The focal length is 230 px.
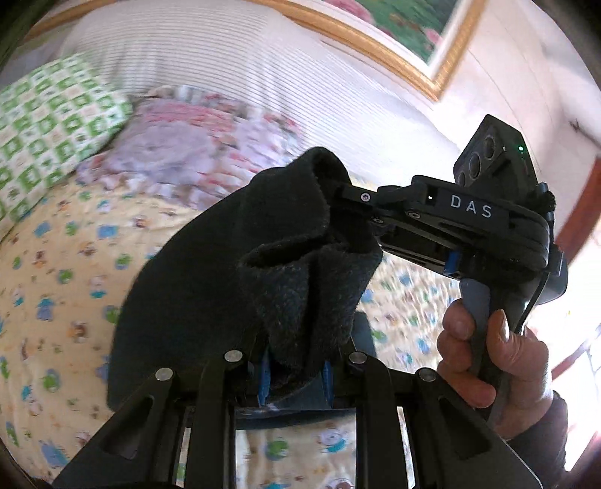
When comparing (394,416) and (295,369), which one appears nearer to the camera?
(394,416)

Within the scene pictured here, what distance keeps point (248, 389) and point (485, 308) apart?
126 mm

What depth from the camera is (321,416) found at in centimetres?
19.2

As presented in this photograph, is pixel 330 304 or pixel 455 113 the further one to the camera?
pixel 455 113

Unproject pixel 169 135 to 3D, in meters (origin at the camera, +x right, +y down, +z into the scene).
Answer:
(-0.235, -0.219, 0.345)

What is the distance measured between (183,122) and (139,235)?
248mm

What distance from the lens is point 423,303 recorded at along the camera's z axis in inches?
15.90

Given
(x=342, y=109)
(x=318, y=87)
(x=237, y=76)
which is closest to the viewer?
(x=237, y=76)

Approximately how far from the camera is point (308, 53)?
0.404 metres

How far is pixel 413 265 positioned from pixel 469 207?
44.4 centimetres

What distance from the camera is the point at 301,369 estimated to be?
9.1cm

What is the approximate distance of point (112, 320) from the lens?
18.5 cm

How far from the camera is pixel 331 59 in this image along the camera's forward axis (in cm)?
42.9

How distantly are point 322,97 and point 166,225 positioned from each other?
0.472 meters

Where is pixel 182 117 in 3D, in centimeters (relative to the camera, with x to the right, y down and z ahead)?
(-22.9, -27.5, 37.0)

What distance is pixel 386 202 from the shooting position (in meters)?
0.108

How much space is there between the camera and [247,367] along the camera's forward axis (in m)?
0.077

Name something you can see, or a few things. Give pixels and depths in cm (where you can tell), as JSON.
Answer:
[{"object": "crumpled floral blanket", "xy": [195, 150], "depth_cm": 36.1}, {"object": "dark fleece pants", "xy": [262, 271]}, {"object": "striped white headboard cushion", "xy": [262, 67], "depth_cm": 40.0}, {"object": "green checked pillow", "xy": [45, 131]}, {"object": "yellow cartoon-print sheet", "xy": [56, 271]}]
